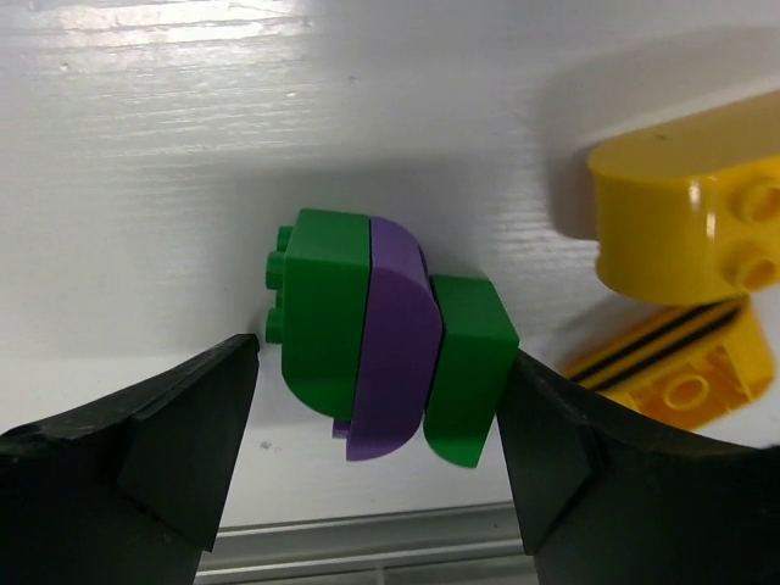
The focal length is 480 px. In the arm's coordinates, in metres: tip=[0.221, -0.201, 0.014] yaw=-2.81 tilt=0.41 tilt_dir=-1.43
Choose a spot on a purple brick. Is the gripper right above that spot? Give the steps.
Purple brick: at (402, 329)
Spot straight below the gripper: (370, 350)
Offset right in the image: about 0.007 m
Offset up in the image: about 0.025 m
Image right, in the arm's axes = (cos(yaw), sin(yaw)) = (cos(-2.81), sin(-2.81)) = (-0.946, -0.326)
Image up, in the arm's axes = (-sin(yaw), cos(yaw)) = (0.326, -0.946)
Move = offset right * image right + offset up * image up = 0.007 * (-0.946, -0.326) + 0.025 * (0.326, -0.946) = (0.002, -0.026) m
Target = tip + move = (0.221, -0.201) + (0.002, -0.026) = (0.223, -0.227) m
Distance to move = sqrt(0.002^2 + (-0.026)^2) = 0.026 m
Lined up (within 0.02 m)? 0.026 >= 0.02, so no
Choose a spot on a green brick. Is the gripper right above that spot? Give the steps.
Green brick: at (480, 341)
Spot straight below the gripper: (370, 350)
Offset right in the image: about 0.025 m
Offset up in the image: about 0.021 m
Image right, in the arm's axes = (cos(yaw), sin(yaw)) = (cos(-2.81), sin(-2.81)) = (-0.946, -0.326)
Image up, in the arm's axes = (-sin(yaw), cos(yaw)) = (0.326, -0.946)
Move = offset right * image right + offset up * image up = 0.025 * (-0.946, -0.326) + 0.021 * (0.326, -0.946) = (-0.017, -0.028) m
Target = tip + move = (0.221, -0.201) + (-0.017, -0.028) = (0.204, -0.229) m
Distance to move = sqrt((-0.017)^2 + (-0.028)^2) = 0.033 m
Lined up (within 0.02 m)? 0.033 >= 0.02, so no
